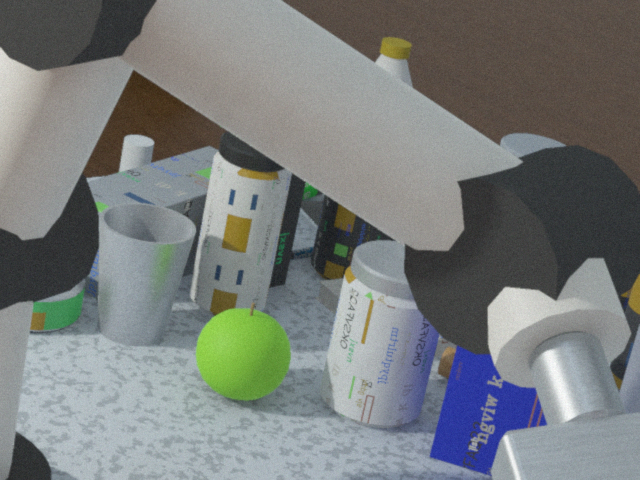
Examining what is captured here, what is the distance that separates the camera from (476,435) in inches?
51.05

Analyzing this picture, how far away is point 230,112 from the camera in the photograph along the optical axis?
36.93 inches

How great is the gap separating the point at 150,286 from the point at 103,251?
4.6 centimetres

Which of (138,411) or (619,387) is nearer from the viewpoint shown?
(138,411)

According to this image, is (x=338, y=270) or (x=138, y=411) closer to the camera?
(x=138, y=411)

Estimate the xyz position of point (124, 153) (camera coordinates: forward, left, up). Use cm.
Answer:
(162.1, 18.1, 8.0)

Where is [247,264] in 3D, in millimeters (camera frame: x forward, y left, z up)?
(1435, 59, -20)

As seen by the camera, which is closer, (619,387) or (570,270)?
(570,270)

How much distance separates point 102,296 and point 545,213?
54.3cm

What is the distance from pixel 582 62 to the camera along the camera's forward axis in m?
5.57

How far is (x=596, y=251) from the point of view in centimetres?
94.7

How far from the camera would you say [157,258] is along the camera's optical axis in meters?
1.34

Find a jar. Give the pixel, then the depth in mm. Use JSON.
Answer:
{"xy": [378, 342], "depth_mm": 1305}

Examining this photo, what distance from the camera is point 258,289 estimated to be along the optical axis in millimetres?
1453

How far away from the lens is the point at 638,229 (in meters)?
0.98

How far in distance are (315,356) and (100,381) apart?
19.4cm

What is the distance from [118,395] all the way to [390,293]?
0.22m

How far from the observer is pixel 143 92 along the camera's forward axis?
14.867ft
